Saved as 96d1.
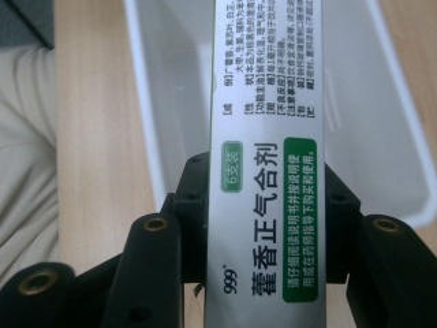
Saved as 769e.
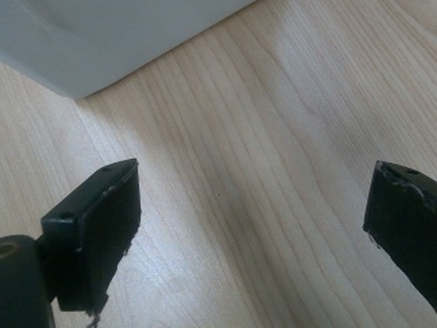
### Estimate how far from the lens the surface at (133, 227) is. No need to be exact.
About 9 centimetres

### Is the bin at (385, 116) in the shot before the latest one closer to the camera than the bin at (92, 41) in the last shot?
No

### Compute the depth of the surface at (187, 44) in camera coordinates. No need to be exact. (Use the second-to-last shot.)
About 35 centimetres

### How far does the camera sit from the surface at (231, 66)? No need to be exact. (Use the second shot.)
About 17 centimetres

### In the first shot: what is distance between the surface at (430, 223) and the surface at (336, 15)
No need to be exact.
About 26 centimetres

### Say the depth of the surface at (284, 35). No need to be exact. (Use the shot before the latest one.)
About 7 centimetres

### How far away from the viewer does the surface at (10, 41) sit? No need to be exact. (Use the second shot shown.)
About 11 centimetres

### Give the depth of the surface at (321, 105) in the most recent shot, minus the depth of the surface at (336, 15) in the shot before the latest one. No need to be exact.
-19 centimetres

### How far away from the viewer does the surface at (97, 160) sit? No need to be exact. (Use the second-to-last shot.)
About 31 centimetres

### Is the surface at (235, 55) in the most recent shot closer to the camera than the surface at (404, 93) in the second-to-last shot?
Yes

